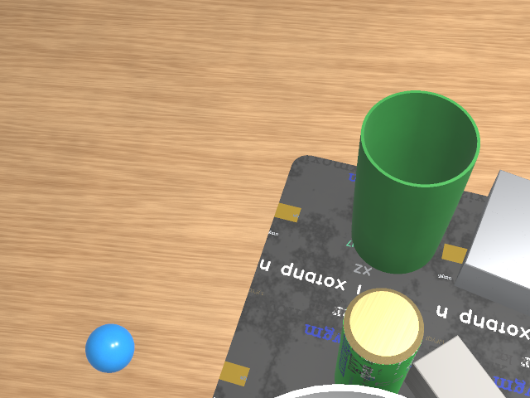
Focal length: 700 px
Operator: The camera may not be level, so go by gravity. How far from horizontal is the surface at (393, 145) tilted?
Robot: 89°
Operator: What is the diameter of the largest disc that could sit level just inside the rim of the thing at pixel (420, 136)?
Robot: 3 inches
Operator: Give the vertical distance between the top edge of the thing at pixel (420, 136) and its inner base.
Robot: 6 inches
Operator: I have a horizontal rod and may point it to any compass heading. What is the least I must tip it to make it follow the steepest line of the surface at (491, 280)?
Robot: 90°
